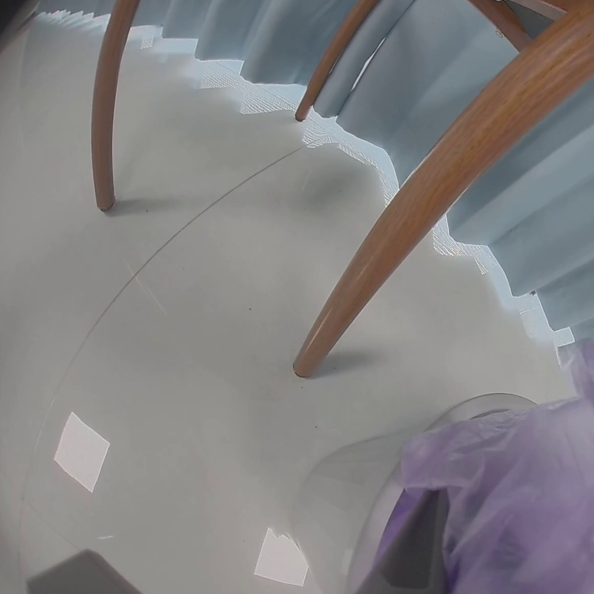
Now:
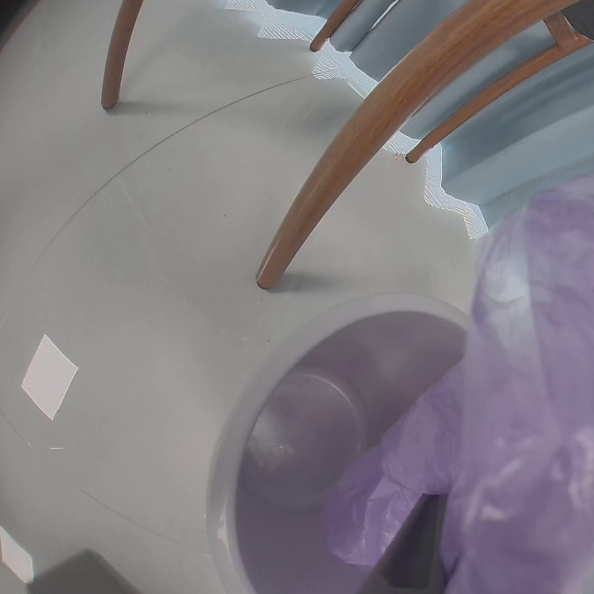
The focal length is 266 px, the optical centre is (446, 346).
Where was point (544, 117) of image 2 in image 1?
[538, 150]
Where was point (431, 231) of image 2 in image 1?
[448, 282]
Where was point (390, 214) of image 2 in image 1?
[408, 275]
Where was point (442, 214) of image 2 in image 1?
[455, 262]
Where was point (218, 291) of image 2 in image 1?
[259, 388]
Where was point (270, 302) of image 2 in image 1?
[311, 388]
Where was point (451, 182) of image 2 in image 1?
[458, 230]
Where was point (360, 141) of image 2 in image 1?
[395, 247]
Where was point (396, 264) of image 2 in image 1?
[422, 323]
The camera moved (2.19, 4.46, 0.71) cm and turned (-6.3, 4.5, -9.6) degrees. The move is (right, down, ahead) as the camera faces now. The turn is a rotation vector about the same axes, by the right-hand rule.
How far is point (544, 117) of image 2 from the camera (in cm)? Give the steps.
Match in image 1: (538, 150)
Lens distortion: too large to triangulate
Depth: about 37.6 cm
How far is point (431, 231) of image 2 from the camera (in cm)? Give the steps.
Match in image 1: (448, 282)
Lens distortion: too large to triangulate
Depth: about 53.8 cm
